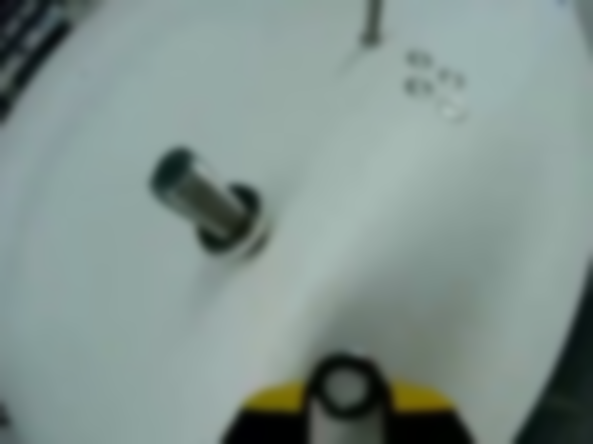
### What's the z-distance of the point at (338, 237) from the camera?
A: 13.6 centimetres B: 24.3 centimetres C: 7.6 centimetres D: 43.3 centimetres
A

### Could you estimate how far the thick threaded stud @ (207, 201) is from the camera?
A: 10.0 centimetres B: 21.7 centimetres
A

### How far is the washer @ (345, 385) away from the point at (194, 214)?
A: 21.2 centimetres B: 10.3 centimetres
B

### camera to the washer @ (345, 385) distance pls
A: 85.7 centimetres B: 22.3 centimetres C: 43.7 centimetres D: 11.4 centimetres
D

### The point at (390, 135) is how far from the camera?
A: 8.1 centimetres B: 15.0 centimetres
B

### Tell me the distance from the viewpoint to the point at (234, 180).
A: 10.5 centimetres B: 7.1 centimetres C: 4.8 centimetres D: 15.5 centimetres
D

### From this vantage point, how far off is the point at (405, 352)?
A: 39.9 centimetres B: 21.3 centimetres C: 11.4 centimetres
C

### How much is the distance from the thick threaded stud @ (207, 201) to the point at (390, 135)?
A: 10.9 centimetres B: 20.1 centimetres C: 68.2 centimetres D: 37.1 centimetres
A

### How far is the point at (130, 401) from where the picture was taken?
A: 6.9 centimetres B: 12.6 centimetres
B

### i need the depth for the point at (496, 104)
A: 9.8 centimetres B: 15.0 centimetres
B

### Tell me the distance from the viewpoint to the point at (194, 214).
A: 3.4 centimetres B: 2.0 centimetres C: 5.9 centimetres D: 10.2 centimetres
D

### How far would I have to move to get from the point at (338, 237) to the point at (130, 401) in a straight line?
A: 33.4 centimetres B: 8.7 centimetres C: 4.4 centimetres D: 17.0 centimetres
D

